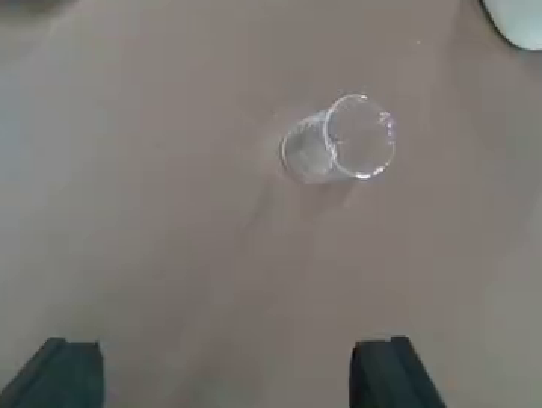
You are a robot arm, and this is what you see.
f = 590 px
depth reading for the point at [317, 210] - 0.47 m
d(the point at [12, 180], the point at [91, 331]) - 0.11 m
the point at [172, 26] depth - 0.43 m
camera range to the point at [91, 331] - 0.38 m
